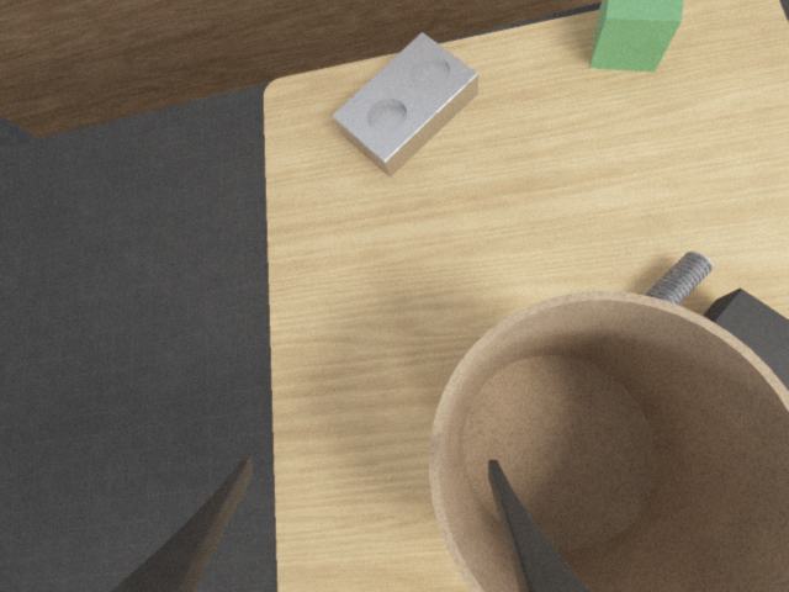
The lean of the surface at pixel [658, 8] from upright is 90 degrees.
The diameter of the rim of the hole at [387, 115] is 26 millimeters.
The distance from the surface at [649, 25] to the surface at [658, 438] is 231 millimeters.
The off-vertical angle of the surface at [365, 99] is 90 degrees.
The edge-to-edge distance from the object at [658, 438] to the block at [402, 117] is 140 millimeters.
